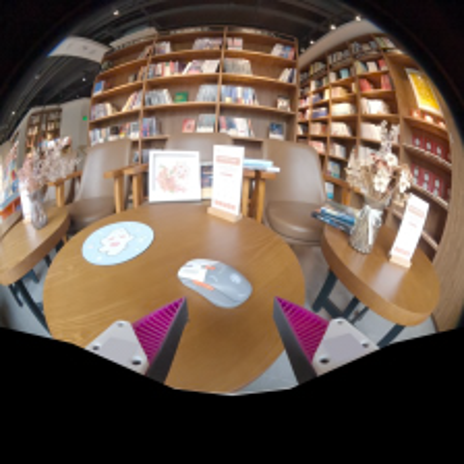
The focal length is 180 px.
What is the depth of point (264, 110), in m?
1.709
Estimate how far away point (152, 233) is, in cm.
43.5
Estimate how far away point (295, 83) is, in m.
1.429
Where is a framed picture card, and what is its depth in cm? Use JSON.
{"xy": [172, 177], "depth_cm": 91.8}
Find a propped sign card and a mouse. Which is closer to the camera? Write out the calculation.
Propped sign card: at (228, 160), depth ≈ 48.2 cm
Mouse: at (220, 284), depth ≈ 26.9 cm
Comparison: 26.9 < 48.2
Closer: mouse
